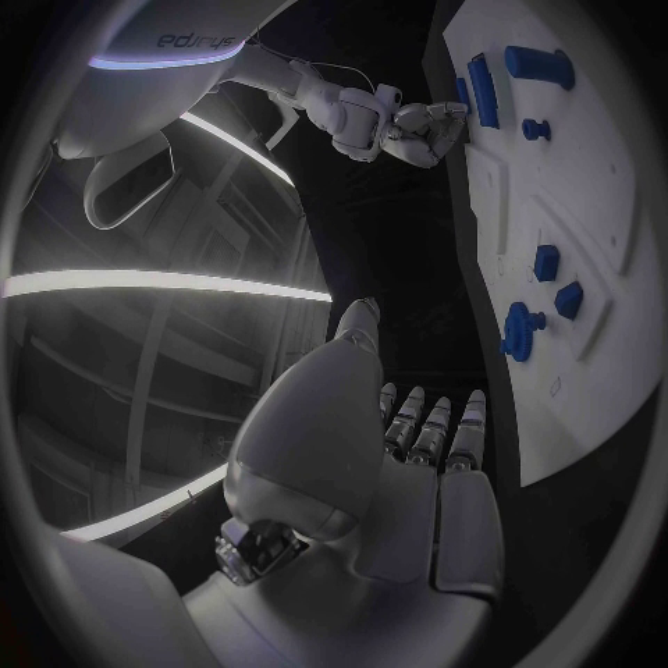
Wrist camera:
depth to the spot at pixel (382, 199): 1.11 metres
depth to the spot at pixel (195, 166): 1.65 metres
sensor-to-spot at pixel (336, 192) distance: 1.26 metres
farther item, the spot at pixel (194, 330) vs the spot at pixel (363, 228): The spot at pixel (194, 330)
